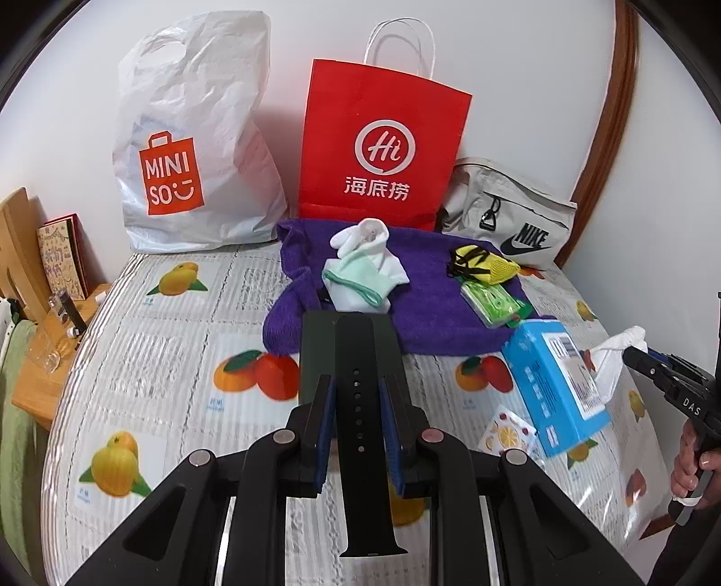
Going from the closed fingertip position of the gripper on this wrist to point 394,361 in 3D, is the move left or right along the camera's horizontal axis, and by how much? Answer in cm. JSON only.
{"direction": "right", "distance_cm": 2.9}

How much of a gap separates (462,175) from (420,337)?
1.066ft

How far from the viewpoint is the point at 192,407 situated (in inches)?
8.01

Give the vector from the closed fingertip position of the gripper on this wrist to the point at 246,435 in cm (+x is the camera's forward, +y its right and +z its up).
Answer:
(6.9, -9.0, -6.6)

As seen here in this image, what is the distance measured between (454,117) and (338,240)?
9.86 inches

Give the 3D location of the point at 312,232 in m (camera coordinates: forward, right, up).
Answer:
(0.377, -0.061, 0.113)

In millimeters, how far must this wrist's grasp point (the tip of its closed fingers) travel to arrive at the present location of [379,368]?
69

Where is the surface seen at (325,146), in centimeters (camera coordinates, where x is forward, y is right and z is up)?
(32.7, -4.1, 22.7)

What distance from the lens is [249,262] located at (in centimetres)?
35.1

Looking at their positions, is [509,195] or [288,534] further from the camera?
[509,195]

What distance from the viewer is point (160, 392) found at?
0.202 m

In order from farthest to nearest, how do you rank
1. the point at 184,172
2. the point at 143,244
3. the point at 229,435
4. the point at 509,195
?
the point at 509,195 → the point at 143,244 → the point at 184,172 → the point at 229,435

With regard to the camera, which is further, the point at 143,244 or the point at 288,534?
the point at 143,244

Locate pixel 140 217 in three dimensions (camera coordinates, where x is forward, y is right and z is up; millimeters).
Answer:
(270, -288, 128)

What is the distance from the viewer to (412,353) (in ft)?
0.933

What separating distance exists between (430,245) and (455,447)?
1.309 ft

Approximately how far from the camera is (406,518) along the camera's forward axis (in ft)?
0.567

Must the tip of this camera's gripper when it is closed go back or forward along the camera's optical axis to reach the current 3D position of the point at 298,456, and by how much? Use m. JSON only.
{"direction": "back", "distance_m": 0.060}

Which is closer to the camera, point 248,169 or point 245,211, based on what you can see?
point 248,169

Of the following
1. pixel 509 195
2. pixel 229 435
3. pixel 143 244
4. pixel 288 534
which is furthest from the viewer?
pixel 509 195

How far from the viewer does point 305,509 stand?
16.7cm

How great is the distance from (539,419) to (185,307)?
0.420 metres

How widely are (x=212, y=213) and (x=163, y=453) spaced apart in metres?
0.270

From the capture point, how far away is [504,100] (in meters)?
0.373

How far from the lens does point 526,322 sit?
277 mm

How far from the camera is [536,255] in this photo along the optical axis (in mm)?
475

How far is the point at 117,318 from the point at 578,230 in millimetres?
1011
